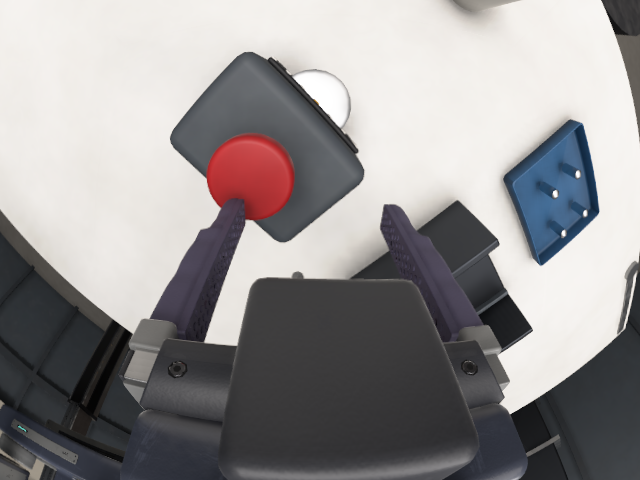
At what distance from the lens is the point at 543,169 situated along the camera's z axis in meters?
0.34

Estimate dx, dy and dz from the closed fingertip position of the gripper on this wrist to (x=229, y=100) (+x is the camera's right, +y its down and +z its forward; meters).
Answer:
(-0.061, -0.084, 0.014)

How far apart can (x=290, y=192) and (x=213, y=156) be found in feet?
0.16

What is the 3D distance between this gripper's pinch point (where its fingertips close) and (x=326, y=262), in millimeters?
252

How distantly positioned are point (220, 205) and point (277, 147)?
0.160ft

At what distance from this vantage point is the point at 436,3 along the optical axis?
9.27 inches

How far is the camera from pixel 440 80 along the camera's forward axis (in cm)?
28.7

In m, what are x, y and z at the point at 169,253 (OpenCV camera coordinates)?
(-0.230, 0.021, 0.400)

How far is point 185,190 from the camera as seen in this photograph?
350mm

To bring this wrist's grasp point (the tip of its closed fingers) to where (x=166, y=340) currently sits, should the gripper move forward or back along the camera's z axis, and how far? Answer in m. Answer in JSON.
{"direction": "back", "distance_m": 0.108}

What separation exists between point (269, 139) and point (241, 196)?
0.04 metres

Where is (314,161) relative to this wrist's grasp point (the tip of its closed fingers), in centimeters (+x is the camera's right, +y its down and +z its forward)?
(-0.1, -4.3, 4.1)

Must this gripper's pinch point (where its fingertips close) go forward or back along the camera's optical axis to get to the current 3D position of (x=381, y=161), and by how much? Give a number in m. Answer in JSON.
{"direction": "forward", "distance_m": 0.172}

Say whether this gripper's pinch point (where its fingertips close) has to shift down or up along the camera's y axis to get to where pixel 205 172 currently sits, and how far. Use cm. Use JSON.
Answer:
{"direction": "up", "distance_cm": 3.8}

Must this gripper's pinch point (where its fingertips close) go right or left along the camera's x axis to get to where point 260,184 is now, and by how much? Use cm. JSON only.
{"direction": "left", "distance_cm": 3.0}

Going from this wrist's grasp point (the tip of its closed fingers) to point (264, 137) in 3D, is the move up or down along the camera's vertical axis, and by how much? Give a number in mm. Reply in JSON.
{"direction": "up", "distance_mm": 41}

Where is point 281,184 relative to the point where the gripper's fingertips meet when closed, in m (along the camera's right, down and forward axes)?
(-0.018, -0.015, -0.010)

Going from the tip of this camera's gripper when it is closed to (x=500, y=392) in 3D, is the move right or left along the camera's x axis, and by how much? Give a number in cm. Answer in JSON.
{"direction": "right", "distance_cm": 4.5}

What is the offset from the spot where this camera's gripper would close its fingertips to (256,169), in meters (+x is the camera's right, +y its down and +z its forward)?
(-0.031, -0.023, -0.015)

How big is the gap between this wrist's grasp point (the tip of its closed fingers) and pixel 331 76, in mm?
127
